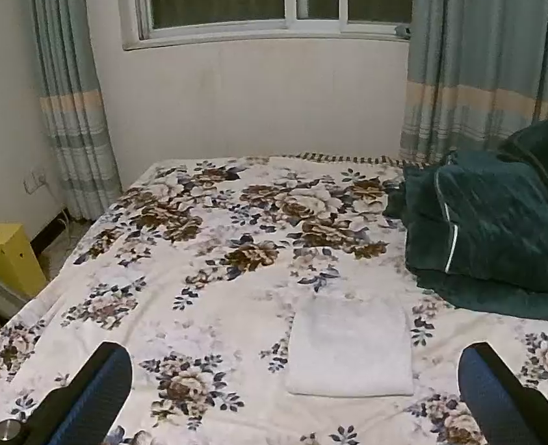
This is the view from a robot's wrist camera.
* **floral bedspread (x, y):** (225, 438)
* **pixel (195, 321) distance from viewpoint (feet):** 2.9
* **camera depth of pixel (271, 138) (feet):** 6.0
